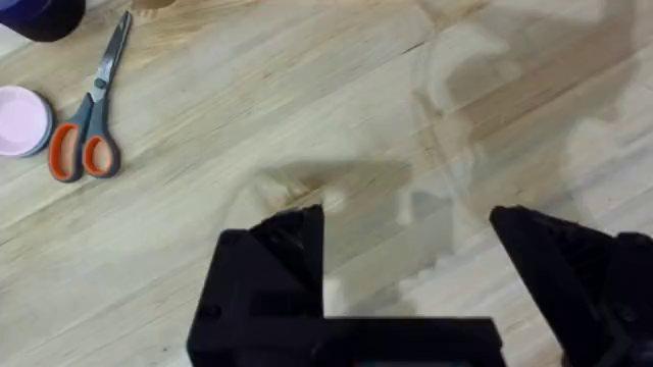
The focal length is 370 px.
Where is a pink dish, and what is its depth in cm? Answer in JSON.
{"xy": [26, 115], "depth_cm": 42.7}
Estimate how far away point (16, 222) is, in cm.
43.2
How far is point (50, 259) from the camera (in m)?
0.430
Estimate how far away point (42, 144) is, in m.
0.424
